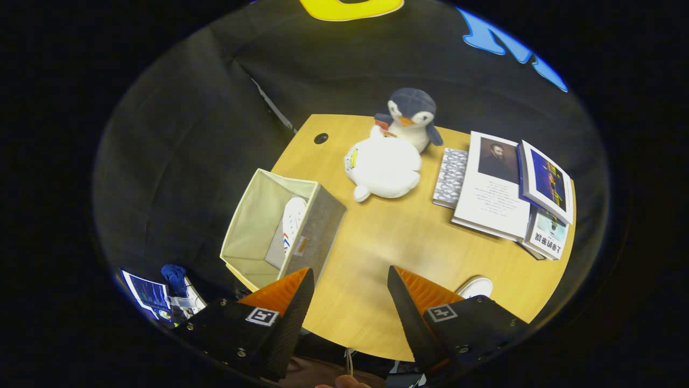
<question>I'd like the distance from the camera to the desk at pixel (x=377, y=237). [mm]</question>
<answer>407 mm.</answer>
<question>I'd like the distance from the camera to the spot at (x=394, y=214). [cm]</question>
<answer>41.9 cm.</answer>
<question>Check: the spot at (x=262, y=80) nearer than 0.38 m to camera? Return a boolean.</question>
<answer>False</answer>
